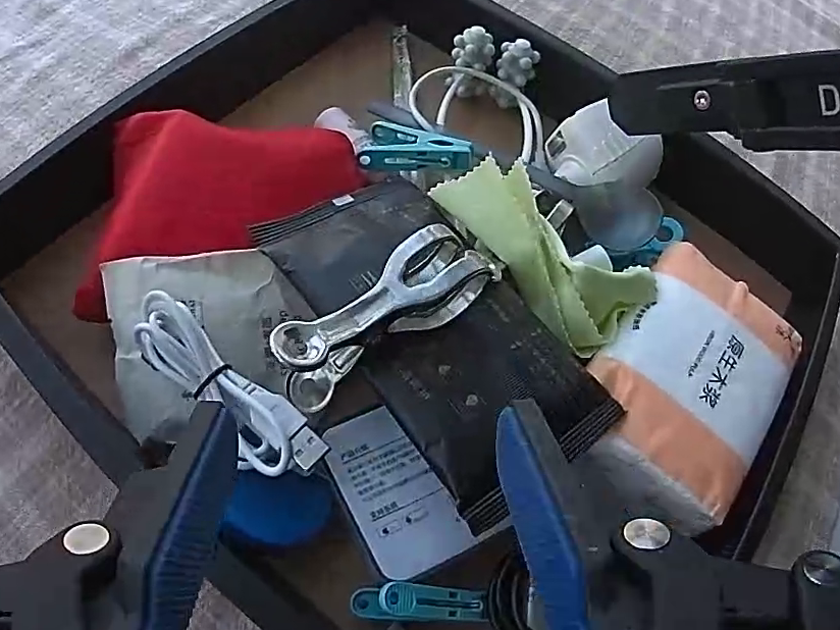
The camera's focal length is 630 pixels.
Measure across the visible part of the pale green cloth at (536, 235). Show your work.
Actual size ≈ 8.8 cm
Endpoints: (471, 170), (619, 319)
Size in pixels = √((619 − 471)² + (319 − 170)²) = 210 px
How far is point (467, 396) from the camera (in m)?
0.206
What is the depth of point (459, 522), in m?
0.211
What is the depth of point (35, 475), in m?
0.227
